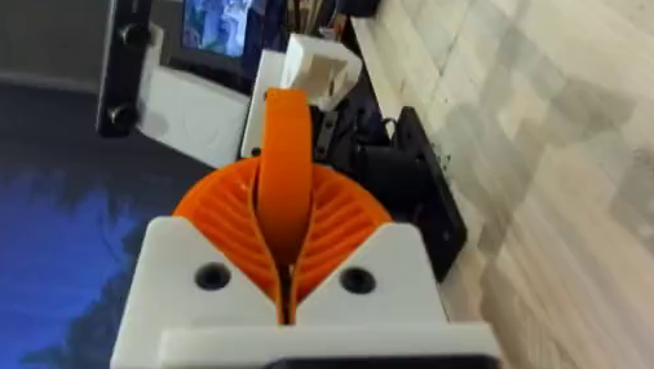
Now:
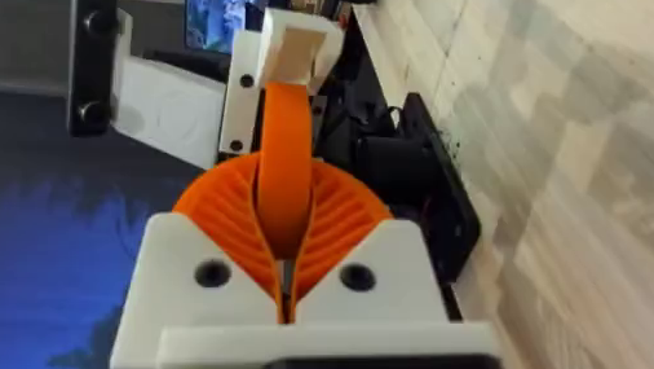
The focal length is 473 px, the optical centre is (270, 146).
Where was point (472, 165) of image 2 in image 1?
[461, 176]
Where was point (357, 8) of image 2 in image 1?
[355, 21]
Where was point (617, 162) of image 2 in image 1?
[586, 181]
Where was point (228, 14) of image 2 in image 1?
[224, 16]
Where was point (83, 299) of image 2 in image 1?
[66, 292]
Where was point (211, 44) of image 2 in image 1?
[207, 44]
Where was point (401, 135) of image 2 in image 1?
[395, 145]
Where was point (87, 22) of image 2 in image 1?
[123, 34]
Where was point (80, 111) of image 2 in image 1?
[111, 114]
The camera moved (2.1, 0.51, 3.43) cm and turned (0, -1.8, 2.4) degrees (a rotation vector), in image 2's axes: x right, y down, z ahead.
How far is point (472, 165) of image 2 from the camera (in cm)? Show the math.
Same point in image 1: (461, 176)
Lens distortion: small
Corrected for the turn = (461, 176) rotated by (0, 1.8, -2.4) degrees = (480, 168)
Disparity in x = 480 − 472 = 8 px, too small to triangulate
Depth ≈ 37.4 cm
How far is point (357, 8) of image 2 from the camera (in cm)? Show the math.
Same point in image 1: (355, 21)
Lens distortion: small
Corrected for the turn = (355, 21) rotated by (0, 1.8, -2.4) degrees = (365, 16)
Disparity in x = 365 − 357 = 8 px, too small to triangulate
Depth ≈ 82.7 cm
